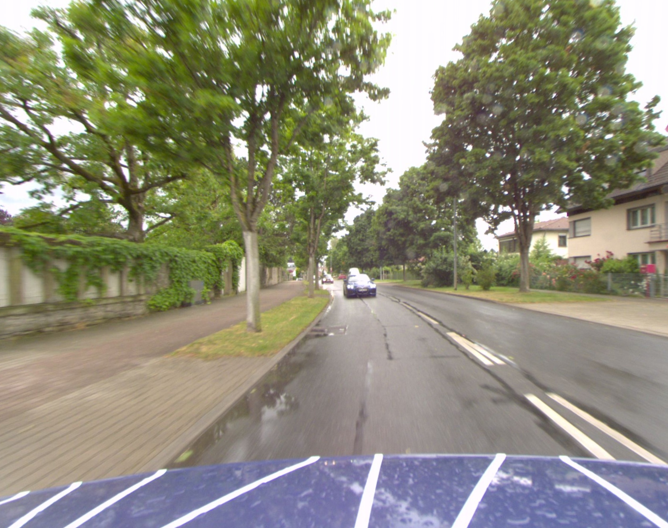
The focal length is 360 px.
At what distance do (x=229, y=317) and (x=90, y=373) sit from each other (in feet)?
20.5

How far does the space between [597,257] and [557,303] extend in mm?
14492

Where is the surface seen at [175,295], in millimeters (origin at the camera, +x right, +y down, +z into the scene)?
(-5604, 1161, 13964)

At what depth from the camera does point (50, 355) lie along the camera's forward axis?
739cm

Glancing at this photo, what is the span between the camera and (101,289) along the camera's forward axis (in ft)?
34.1

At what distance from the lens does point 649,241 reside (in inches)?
769

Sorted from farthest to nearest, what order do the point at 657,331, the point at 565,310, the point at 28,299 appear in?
the point at 565,310
the point at 28,299
the point at 657,331

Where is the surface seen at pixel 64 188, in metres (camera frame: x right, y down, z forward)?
(-12.82, -3.60, 19.51)

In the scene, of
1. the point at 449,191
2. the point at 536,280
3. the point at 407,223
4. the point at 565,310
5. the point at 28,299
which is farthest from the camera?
the point at 407,223

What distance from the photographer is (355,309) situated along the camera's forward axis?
636 inches

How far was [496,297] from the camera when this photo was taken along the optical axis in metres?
16.9

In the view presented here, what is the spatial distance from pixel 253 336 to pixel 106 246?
16.8 ft

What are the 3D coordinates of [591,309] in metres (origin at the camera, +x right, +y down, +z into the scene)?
(9.09, 1.59, 11.65)

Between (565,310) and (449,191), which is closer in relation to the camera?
(565,310)

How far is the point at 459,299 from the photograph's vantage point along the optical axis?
1737 cm

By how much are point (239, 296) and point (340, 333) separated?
11.8 m

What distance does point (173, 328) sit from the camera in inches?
407

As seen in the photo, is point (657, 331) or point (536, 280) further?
point (536, 280)

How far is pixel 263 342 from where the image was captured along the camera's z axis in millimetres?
8330

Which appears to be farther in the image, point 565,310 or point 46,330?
point 565,310

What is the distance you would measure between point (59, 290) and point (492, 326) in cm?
1073

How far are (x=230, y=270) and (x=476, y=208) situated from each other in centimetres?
1316

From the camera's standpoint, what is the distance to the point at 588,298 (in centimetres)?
1531
